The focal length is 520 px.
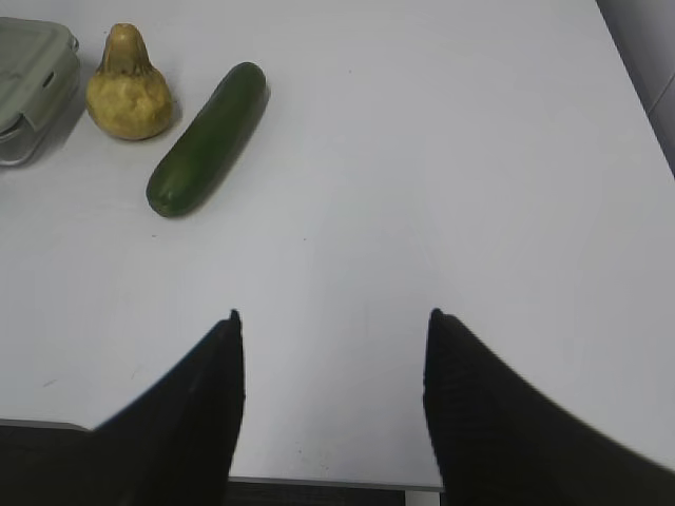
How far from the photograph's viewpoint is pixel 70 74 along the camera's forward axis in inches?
17.59

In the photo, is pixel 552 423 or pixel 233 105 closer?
pixel 552 423

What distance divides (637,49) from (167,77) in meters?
0.518

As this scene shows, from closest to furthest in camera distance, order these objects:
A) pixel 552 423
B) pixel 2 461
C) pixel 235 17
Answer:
pixel 552 423 → pixel 2 461 → pixel 235 17

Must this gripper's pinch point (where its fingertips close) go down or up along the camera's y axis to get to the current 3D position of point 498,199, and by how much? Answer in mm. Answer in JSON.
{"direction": "up", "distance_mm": 54}

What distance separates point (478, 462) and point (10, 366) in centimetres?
34.5

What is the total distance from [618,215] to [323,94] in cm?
28.0

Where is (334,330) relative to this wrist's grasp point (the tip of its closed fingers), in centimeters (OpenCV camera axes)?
(-0.2, 4.1, 23.4)

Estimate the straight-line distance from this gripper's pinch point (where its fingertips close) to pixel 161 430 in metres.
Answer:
0.052

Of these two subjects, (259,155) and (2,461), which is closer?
(2,461)

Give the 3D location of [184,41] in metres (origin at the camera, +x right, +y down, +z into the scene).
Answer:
(-0.161, -0.199, 0.540)

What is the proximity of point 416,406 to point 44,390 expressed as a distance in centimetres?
23.2

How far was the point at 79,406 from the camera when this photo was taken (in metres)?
0.321

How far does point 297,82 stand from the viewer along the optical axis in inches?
19.96

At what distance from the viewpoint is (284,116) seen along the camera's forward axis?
1.570 ft

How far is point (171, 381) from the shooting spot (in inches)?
3.51

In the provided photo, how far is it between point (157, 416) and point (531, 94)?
0.505 m

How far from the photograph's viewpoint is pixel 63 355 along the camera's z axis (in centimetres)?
34.0

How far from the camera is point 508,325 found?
0.361m

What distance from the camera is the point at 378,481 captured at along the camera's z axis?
0.300 metres

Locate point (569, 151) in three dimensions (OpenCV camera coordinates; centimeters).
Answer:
(20.3, -7.3, 46.2)

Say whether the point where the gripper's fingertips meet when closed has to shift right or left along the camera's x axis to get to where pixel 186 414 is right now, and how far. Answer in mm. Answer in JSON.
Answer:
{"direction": "left", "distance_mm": 22}

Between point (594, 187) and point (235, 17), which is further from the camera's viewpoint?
point (235, 17)

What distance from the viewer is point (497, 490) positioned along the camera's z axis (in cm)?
7.7

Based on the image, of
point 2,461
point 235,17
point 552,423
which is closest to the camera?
point 552,423

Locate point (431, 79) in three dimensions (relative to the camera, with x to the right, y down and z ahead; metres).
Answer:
(0.091, -0.153, 0.516)

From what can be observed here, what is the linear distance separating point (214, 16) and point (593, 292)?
0.465 meters
